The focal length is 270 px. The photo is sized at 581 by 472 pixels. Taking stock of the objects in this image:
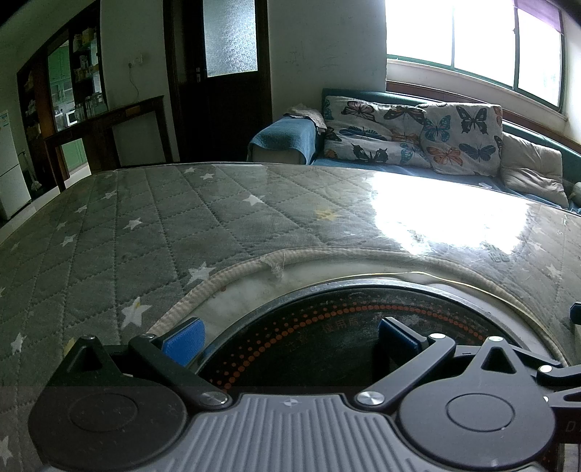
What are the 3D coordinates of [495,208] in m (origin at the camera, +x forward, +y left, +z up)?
(0.267, -0.254, 0.060)

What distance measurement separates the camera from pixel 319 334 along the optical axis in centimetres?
15.3

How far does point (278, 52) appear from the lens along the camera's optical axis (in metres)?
1.391

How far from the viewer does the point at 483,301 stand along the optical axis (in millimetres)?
163

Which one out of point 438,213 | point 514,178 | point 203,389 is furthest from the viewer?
point 514,178

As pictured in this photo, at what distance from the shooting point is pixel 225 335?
0.498 ft

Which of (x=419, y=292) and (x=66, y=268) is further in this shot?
(x=66, y=268)

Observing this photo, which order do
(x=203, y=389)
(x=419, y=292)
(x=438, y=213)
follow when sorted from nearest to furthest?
(x=203, y=389), (x=419, y=292), (x=438, y=213)

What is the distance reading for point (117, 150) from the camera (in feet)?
6.729

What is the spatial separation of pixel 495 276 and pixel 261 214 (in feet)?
0.719

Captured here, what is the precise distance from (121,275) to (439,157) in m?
1.472

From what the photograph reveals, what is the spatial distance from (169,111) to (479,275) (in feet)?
7.433

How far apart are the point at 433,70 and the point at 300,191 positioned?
2.095 meters

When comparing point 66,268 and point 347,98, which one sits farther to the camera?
point 347,98

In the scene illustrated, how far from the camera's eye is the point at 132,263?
0.662ft

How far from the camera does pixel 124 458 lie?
1.32 inches

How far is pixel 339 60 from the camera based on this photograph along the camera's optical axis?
4.439 feet

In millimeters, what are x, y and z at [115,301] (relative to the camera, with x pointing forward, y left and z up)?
(166, 131, -34)

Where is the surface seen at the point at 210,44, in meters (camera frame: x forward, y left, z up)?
(1.633, 0.671, 1.721)

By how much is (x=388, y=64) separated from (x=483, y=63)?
0.939 metres

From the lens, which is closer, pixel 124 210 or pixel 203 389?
pixel 203 389

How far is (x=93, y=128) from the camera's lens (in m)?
1.236

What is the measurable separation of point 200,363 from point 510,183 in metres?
1.640
